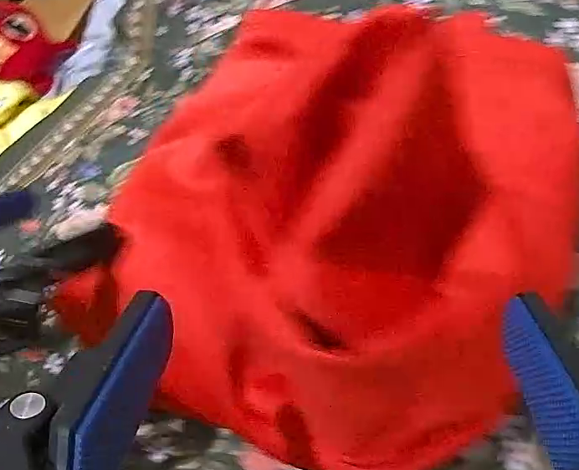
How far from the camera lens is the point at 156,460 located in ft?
0.779

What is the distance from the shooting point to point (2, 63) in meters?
0.642

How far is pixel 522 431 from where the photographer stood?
205 millimetres

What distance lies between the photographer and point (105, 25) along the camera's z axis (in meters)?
0.600

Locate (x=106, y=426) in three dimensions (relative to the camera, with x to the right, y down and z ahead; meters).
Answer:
(-0.032, 0.034, 0.081)

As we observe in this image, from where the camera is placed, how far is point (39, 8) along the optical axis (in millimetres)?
875

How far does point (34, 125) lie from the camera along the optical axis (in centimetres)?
52.0

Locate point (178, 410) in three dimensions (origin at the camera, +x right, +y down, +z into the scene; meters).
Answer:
(-0.057, 0.090, 0.250)

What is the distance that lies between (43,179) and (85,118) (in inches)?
3.96

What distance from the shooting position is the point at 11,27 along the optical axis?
658 millimetres

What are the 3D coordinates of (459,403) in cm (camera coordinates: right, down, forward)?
(5.9, 6.1, 17.0)

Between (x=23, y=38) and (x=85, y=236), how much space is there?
62.9 cm

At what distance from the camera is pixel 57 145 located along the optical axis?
1.664 feet

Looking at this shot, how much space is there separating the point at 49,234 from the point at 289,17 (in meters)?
0.276

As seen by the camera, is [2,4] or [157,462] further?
[2,4]

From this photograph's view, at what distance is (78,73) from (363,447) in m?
0.583

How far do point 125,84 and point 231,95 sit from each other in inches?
13.68

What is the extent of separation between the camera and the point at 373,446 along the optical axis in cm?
17.0

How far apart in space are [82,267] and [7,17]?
66.4cm
